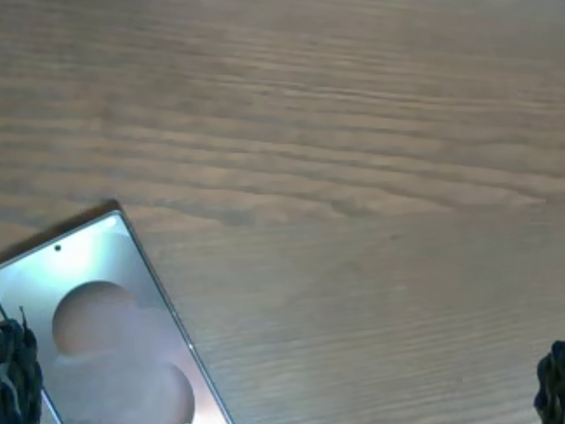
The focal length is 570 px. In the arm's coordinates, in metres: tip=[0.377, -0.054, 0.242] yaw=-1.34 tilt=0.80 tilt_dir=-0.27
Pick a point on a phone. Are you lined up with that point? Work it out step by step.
Phone: pixel (134, 405)
Going straight down, the gripper lands at: (101, 324)
Error right in the image ≈ 0.021 m
Error up in the image ≈ -0.043 m
Image right, in the arm's axes = (cos(yaw), sin(yaw)) = (cos(-1.34), sin(-1.34)) = (0.229, -0.973)
Image up, in the arm's axes = (-sin(yaw), cos(yaw)) = (0.973, 0.229)
Move = error right × image right + error up × image up = 0.021 × (0.229, -0.973) + (-0.043) × (0.973, 0.229) = (-0.037, -0.030) m
Target = tip + move = (0.377, -0.054) + (-0.037, -0.030) = (0.340, -0.084) m
Length of the move = √((-0.037)² + (-0.030)²) = 0.048 m
Lined up (within 0.02 m)? 0.048 ≥ 0.02, so no
